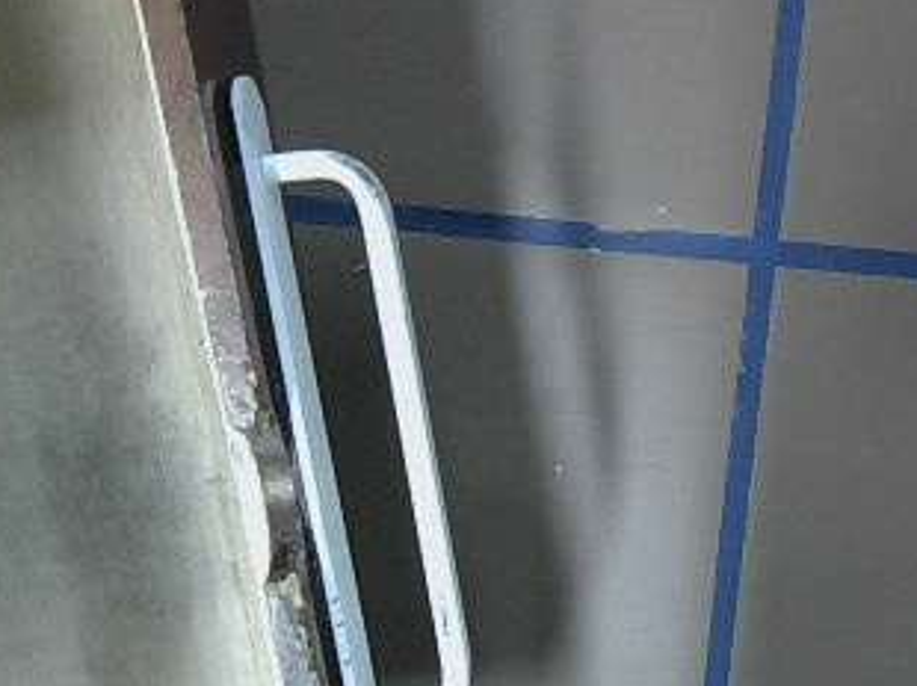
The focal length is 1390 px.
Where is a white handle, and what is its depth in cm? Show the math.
Pixel: (264, 172)
Endpoints: (296, 446), (427, 422)
Size in pixels = √((427 - 296)² + (446 - 422)²) = 133 px
Real size ≈ 3.5 cm
Depth = focal length · real size / size in pixels = 1390 · 3.5 / 133 = 36.6 cm
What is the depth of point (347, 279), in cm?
52.0
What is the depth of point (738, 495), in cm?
53.8
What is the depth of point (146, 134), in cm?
39.5
